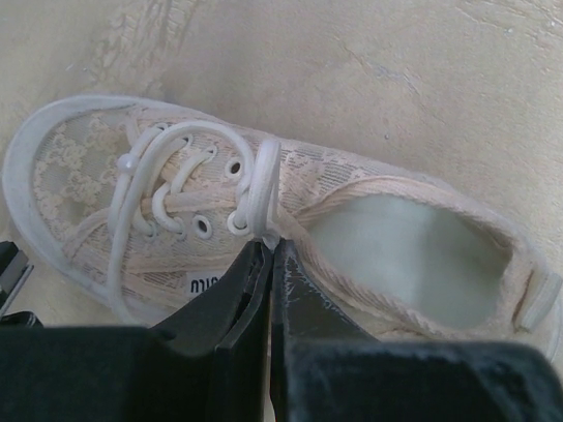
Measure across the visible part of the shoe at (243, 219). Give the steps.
Physical size ≈ 21.6 cm
Edge pixels: (7, 200), (528, 242)
Size in pixels = sqrt((528 - 7)^2 + (242 - 200)^2) = 523 px
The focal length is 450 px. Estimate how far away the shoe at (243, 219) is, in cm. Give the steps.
Distance = focal length * physical size / size in pixels = 450 * 21.6 / 523 = 18.6 cm
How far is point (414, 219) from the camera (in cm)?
17.5
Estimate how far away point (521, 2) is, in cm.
22.1
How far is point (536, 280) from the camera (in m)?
0.156
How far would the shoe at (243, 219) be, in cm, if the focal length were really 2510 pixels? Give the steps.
Distance = focal length * physical size / size in pixels = 2510 * 21.6 / 523 = 103.7 cm
